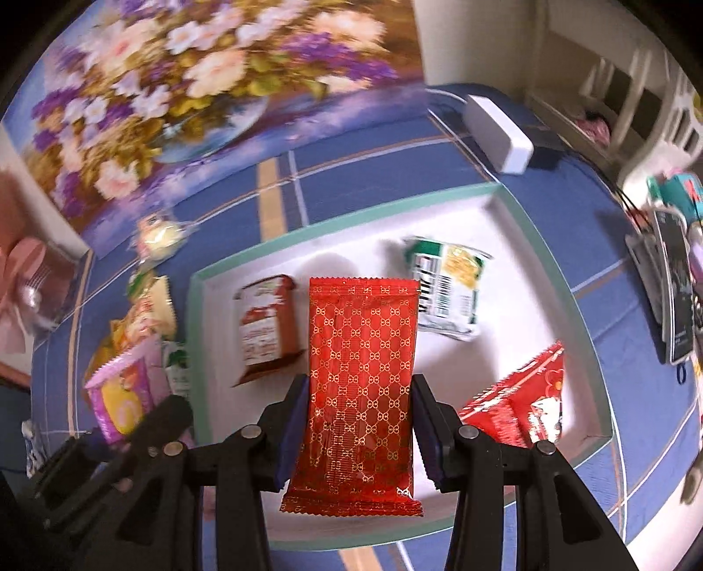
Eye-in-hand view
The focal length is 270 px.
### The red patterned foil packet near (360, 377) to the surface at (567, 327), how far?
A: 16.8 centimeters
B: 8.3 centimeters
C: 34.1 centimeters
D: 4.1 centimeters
A

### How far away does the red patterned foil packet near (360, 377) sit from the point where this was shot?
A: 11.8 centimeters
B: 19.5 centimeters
A

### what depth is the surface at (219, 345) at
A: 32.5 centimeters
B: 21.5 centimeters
B

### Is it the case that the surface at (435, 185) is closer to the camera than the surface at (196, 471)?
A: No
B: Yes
A

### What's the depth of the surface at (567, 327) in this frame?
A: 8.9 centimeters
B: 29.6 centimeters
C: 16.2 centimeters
C

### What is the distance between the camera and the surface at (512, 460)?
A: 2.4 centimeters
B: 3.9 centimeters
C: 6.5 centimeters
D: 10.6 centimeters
C

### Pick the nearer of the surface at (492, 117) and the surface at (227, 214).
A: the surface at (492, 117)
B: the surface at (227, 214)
A

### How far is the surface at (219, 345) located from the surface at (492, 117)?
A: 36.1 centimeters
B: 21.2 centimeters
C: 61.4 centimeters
A

